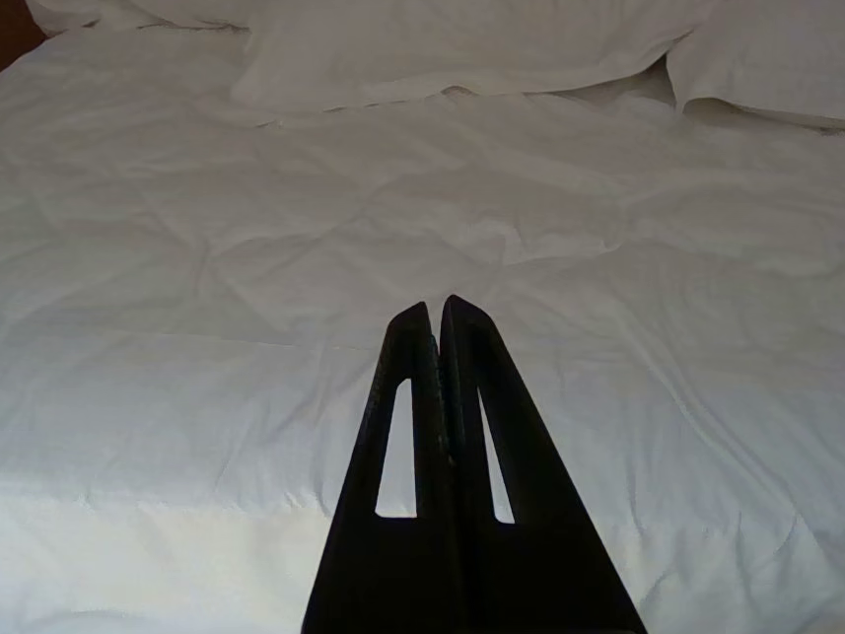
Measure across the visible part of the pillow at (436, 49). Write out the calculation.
Real size: about 59.4 cm
Endpoints: (247, 49), (667, 49)
Apparent size = 667 - 247 = 420 px
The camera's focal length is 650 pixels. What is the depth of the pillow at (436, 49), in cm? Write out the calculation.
Depth = focal length * real size / apparent size = 650 * 59.4 / 420 = 91.9 cm
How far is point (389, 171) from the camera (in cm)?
78.9
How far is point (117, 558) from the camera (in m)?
0.53
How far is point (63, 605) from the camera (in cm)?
59.2
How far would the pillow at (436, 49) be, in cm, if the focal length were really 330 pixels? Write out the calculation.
Depth = focal length * real size / apparent size = 330 * 59.4 / 420 = 46.7 cm
